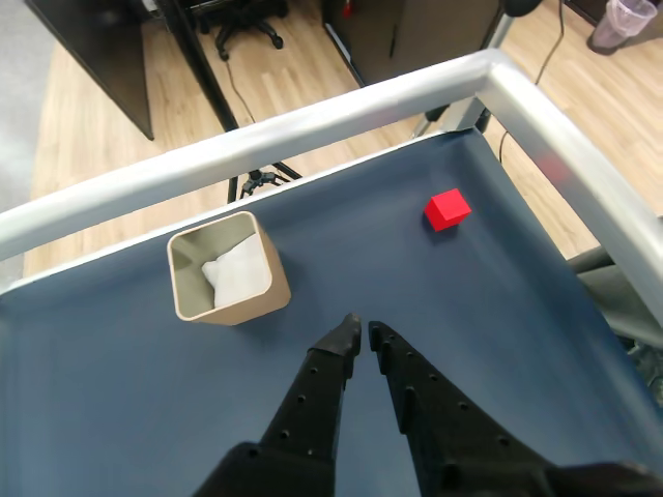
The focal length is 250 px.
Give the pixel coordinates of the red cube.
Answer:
(448, 208)

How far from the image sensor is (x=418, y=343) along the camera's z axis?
0.930ft

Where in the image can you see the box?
(233, 301)

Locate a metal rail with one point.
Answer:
(312, 114)
